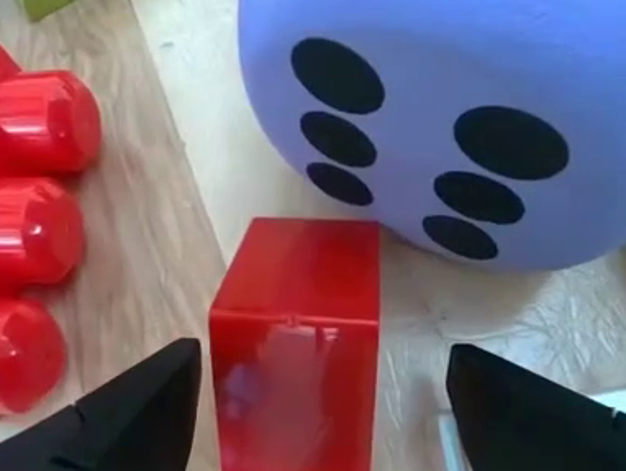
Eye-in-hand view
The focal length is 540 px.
- tip-to-purple dice cube offset: 0.020 m to the right / 0.053 m up / 0.019 m back.
- alignment offset from the gripper axis to the small red brick: 0.007 m to the left / 0.007 m up.
